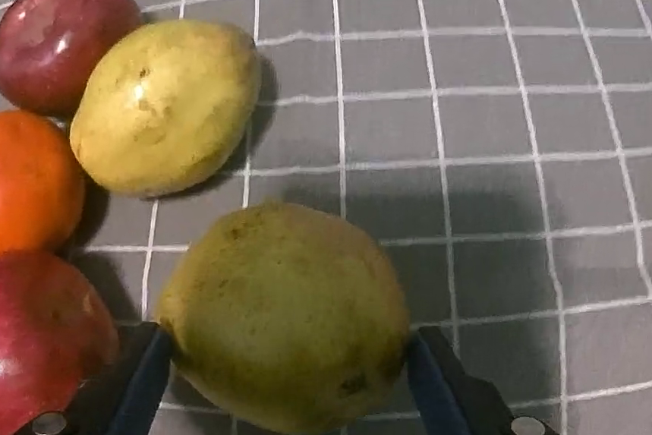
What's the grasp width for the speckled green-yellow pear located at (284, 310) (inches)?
My estimate is 2.4 in.
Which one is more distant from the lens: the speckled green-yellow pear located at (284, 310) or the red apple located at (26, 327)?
I'd go with the red apple.
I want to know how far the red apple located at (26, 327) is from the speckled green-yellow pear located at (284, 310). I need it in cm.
The distance is about 8.4 cm.
